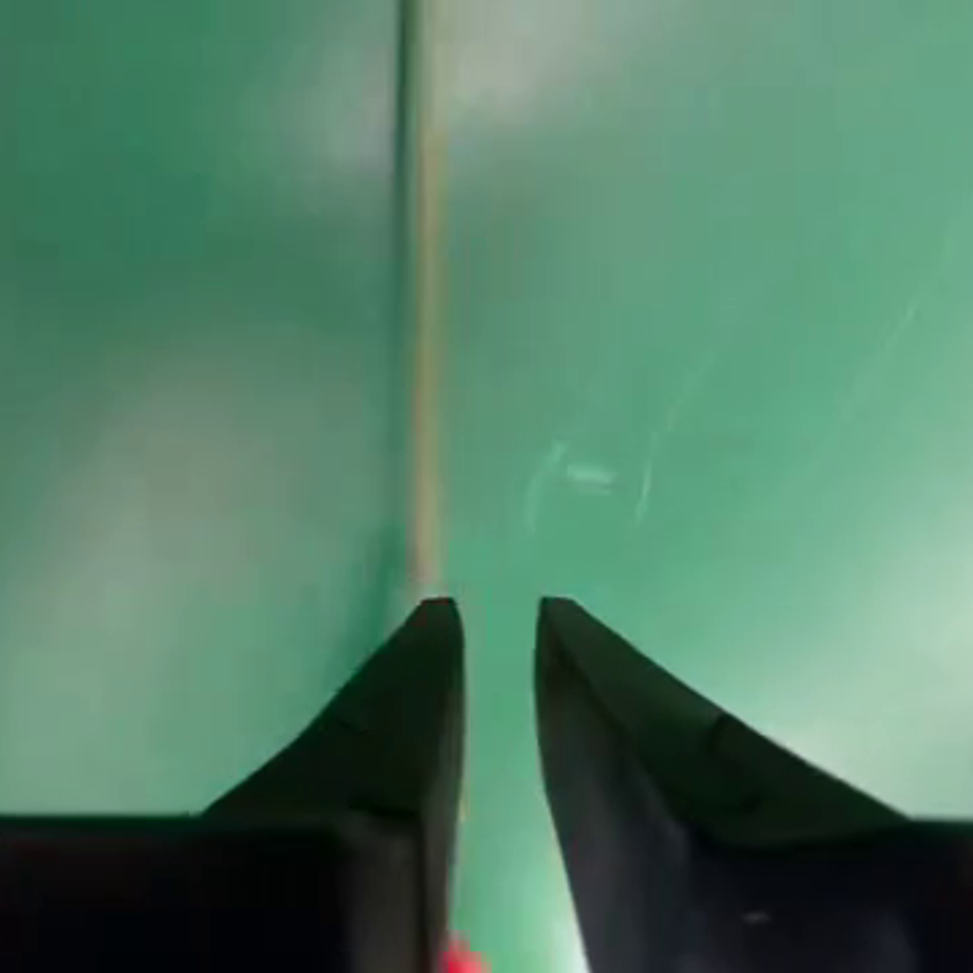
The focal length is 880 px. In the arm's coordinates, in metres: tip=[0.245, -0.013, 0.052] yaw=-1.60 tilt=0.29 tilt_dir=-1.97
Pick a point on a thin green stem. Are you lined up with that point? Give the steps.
Thin green stem: pixel (425, 322)
Spot straight below the gripper: (393, 459)
Gap right in the image ≈ 0.006 m
Gap up in the image ≈ 0.025 m
Image right, in the arm's axes = (cos(yaw), sin(yaw)) = (cos(-1.60), sin(-1.60)) = (-0.029, -1.000)
Image up, in the arm's axes = (-sin(yaw), cos(yaw)) = (1.000, -0.029)
Move = gap right × image right + gap up × image up = 0.006 × (-0.029, -1.000) + 0.025 × (1.000, -0.029) = (0.025, -0.007) m
Goal = tip + move = (0.245, -0.013) + (0.025, -0.007) = (0.270, -0.020) m
Distance to move = √(0.025² + (-0.007)²) = 0.026 m
Lined up (within 0.02 m)? 0.026 ≥ 0.02, so no
